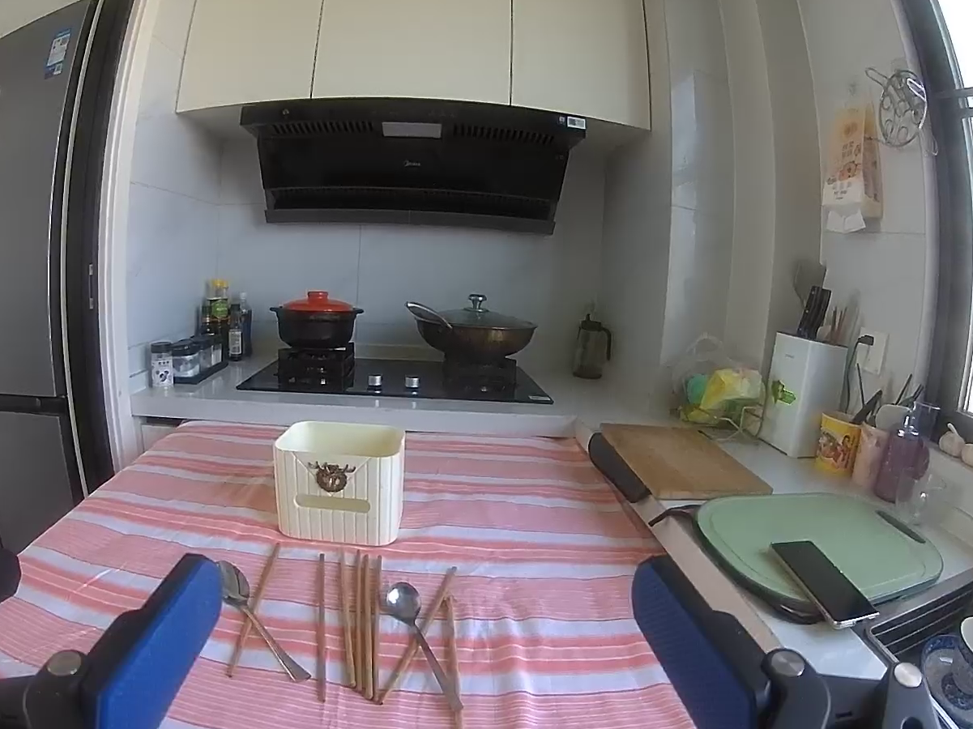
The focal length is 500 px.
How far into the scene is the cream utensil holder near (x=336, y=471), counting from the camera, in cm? 60.5 centimetres
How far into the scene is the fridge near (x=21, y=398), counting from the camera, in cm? 98.4 centimetres
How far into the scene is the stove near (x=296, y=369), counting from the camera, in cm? 127.8 centimetres
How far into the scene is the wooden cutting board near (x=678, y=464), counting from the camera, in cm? 73.9 centimetres
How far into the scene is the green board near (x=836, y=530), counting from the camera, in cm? 50.6 centimetres
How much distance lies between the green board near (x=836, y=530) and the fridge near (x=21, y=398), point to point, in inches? 67.3 inches
